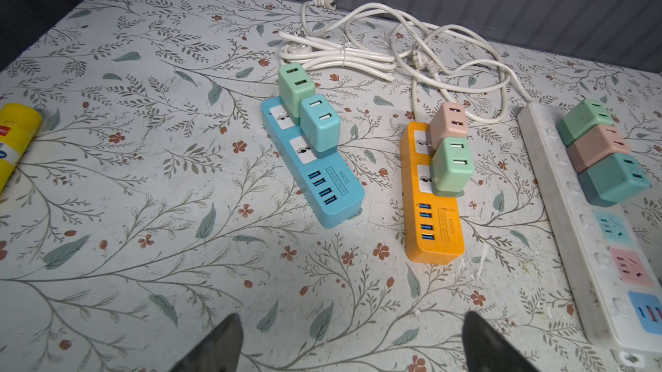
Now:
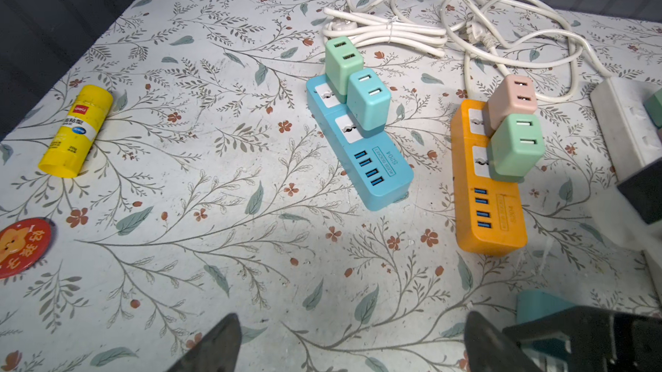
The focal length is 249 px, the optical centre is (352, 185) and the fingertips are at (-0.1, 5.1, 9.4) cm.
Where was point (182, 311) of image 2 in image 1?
[123, 347]
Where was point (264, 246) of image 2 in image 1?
[216, 270]
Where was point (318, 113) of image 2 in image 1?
[273, 134]
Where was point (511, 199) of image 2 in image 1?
[451, 212]
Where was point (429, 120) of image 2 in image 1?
[381, 140]
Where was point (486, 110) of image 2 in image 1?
[428, 132]
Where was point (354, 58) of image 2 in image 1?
[305, 84]
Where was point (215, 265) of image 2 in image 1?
[161, 294]
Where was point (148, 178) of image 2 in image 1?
[84, 204]
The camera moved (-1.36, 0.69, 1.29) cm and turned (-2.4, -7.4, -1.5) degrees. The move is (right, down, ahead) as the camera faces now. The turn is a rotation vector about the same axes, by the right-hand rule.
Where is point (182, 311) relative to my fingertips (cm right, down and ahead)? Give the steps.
In image 1: (123, 347)
Lens distortion: small
With the camera's turn undone = (123, 347) rotated by (2.4, 7.4, 1.5) degrees = (177, 313)
Disparity in x = 177 - 182 = -5 px, too small to triangulate
Estimated depth ~ 20.2 cm
Right of the camera ~ -13.8 cm
Down from the camera ~ 9.6 cm
From the fingertips = (right, down, depth) - fingertips = (-13.8, 9.6, 20.2) - (-0.1, 5.1, 9.4) = (-13.7, 4.5, 10.8) cm
Between the fingers? no
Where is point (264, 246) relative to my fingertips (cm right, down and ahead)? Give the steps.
In image 1: (216, 270)
Lens distortion: small
With the camera's turn undone = (216, 270) rotated by (2.4, 7.4, 1.5) degrees = (255, 251)
Disparity in x = 255 - 264 = -9 px, too small to triangulate
Estimated depth ~ 22.9 cm
Right of the camera ~ -8.1 cm
Down from the camera ~ 5.3 cm
From the fingertips = (right, down, depth) - fingertips = (-8.1, 5.3, 22.9) - (-0.1, 5.1, 9.4) = (-8.0, 0.2, 13.5) cm
Between the fingers? no
